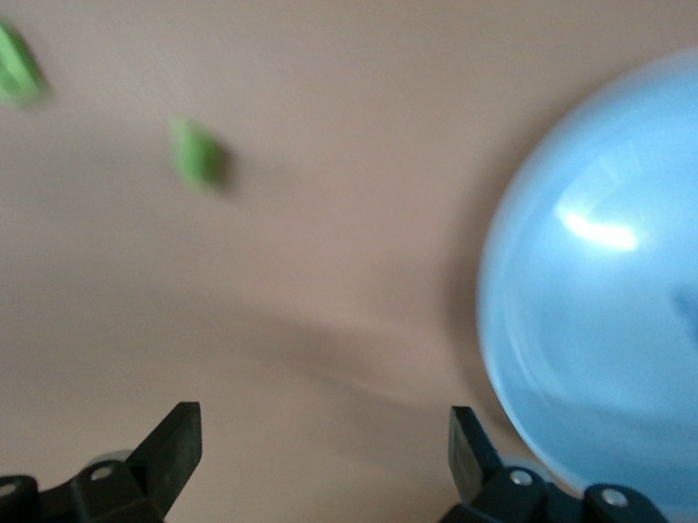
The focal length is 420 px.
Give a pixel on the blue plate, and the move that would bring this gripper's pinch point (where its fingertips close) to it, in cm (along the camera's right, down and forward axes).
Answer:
[611,326], offset (12.9, -3.5, 2.8)

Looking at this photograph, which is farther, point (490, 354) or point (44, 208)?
point (44, 208)

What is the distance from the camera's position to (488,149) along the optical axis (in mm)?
189

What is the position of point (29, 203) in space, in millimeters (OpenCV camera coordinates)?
(-160, -31, 207)

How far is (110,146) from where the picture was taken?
20.0cm

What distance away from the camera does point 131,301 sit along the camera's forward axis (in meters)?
0.213

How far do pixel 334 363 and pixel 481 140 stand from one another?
127 millimetres

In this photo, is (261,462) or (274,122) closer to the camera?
(274,122)

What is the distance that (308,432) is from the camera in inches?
8.65

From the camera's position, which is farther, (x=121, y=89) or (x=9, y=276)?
(x=9, y=276)

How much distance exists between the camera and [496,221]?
194mm

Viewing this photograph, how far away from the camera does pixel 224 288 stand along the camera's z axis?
0.209 m

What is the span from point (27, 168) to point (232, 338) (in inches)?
5.10

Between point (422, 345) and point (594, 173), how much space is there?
109 mm

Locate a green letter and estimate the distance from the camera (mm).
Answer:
(196, 153), 198 mm

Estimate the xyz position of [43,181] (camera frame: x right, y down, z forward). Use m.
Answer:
(-0.152, -0.042, 0.205)

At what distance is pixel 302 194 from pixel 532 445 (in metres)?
0.155

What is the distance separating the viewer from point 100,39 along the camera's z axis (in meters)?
0.192

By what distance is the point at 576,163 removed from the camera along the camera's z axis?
0.586ft
